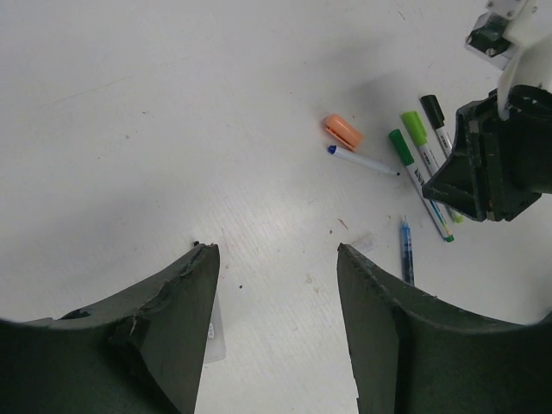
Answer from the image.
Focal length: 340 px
If this image were projected onto a see-through screen, is the light green pen at [410, 118] on the left or right for viewers behind the screen? Answer in JSON. Answer: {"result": "left"}
In a coordinate system for this image where y increases upward, would the blue pen at [405, 228] get a lower y value than the light green pen at [410, 118]? Answer in JSON. Answer: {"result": "yes"}
